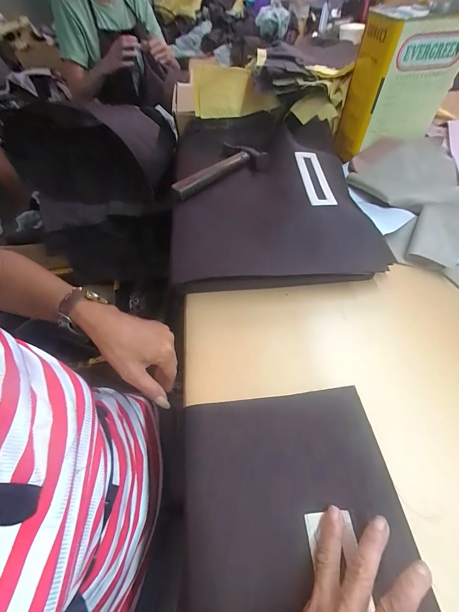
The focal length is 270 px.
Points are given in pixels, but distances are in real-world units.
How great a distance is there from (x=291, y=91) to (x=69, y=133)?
547 millimetres

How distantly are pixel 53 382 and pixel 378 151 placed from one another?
662 mm

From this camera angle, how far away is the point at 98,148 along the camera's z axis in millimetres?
660

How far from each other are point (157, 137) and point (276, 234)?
0.395 meters

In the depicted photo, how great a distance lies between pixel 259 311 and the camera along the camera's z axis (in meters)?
0.375

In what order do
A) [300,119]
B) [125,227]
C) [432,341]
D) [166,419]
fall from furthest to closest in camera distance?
[125,227] → [300,119] → [166,419] → [432,341]

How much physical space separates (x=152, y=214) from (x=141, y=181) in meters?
0.080

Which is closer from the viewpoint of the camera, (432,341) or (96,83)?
(432,341)

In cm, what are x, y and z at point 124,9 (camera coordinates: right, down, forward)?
(-38.6, -109.4, 98.7)

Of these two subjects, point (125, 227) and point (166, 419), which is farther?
point (125, 227)

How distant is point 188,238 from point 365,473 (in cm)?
42.1

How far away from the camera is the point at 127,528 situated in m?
0.289

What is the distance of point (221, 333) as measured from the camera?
368 millimetres

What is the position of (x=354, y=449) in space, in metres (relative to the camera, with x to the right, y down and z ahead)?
(0.129, 0.148, 0.275)

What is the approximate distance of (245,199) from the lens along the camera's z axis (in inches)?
19.05

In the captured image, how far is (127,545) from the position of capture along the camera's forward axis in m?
0.288

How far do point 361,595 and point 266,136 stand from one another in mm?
651

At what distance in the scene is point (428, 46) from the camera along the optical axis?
1.396 ft

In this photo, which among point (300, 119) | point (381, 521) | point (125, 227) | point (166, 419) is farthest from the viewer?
point (125, 227)

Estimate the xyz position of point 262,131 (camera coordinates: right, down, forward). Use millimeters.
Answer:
(67, -351, 537)

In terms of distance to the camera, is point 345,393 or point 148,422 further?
point 148,422

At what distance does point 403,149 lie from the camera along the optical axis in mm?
532

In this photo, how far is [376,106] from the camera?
47.7 cm
